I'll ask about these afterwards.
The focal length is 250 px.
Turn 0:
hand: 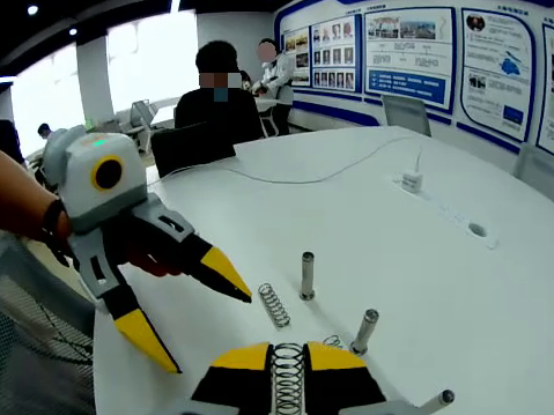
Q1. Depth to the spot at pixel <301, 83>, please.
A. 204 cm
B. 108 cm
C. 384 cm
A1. C

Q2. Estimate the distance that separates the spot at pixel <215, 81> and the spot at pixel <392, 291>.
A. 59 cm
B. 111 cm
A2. B

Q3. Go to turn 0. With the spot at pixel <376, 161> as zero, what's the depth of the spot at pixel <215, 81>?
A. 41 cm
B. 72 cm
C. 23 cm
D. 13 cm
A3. A

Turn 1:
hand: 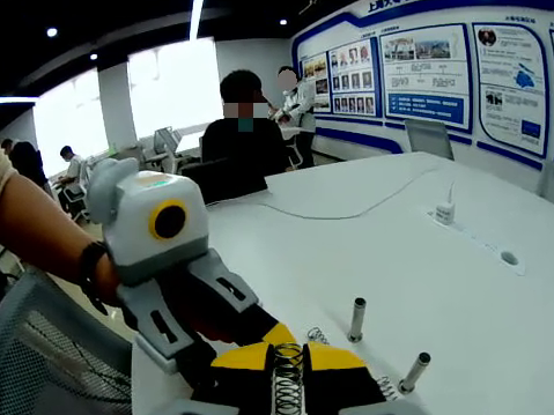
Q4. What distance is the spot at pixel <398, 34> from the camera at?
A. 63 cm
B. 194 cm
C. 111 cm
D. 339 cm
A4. B

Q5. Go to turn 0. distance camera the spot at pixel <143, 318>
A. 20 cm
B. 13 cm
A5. B

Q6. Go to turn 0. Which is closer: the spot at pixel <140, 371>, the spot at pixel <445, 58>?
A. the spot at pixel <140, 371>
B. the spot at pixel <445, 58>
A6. A

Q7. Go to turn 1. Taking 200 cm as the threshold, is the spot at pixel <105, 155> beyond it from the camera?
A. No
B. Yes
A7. B

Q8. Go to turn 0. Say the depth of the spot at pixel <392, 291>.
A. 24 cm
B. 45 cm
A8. A

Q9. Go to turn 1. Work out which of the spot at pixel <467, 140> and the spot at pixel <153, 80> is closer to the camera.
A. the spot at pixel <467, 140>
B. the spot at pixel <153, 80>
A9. A

